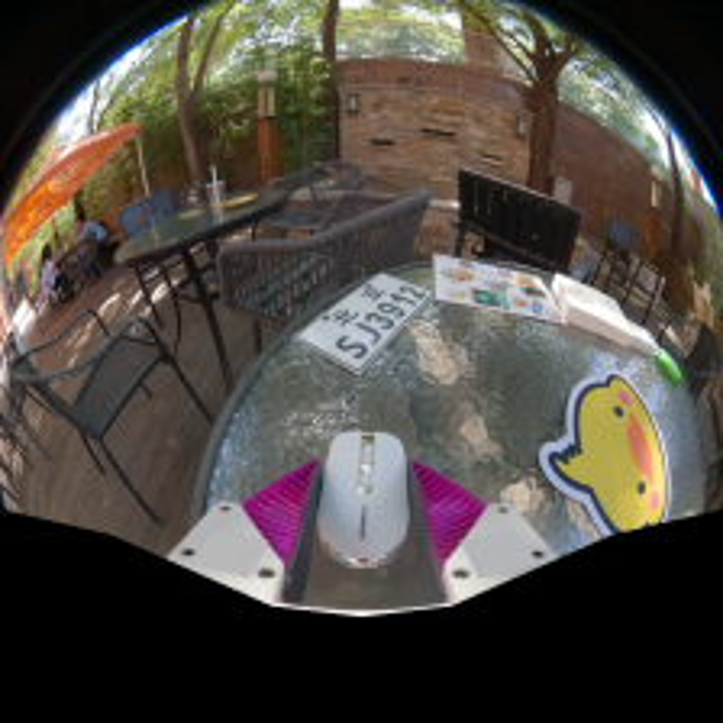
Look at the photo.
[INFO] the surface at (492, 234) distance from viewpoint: 87.6 centimetres
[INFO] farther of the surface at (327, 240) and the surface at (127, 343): the surface at (127, 343)
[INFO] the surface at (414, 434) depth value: 22.2 centimetres
